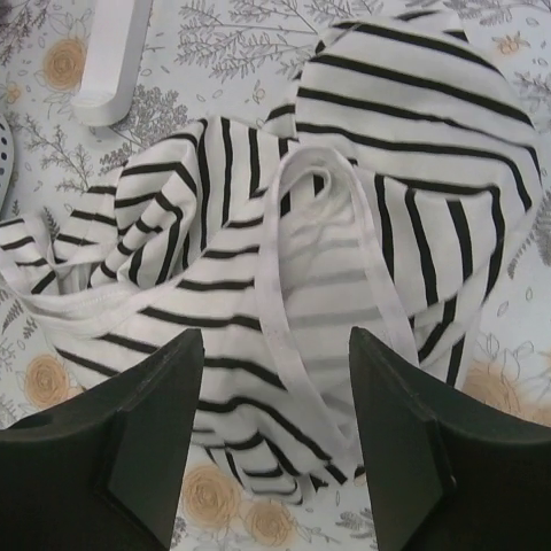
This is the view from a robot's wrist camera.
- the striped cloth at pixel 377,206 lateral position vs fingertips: 4.8 cm right
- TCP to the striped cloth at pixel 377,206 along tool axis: 8.8 cm
